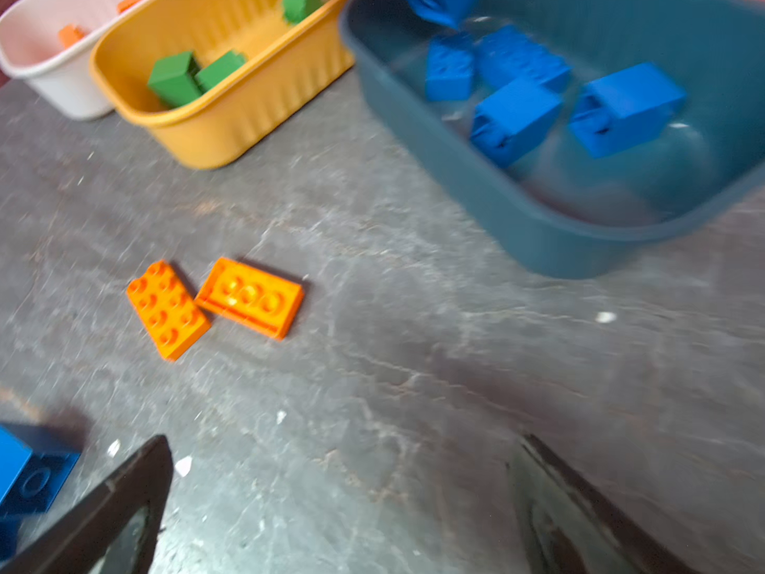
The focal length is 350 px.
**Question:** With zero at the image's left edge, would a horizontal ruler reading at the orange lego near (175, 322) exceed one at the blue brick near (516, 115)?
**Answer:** no

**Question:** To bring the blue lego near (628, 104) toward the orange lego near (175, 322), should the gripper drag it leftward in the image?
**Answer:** yes

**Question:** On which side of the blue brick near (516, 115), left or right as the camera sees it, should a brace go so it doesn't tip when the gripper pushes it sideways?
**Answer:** right

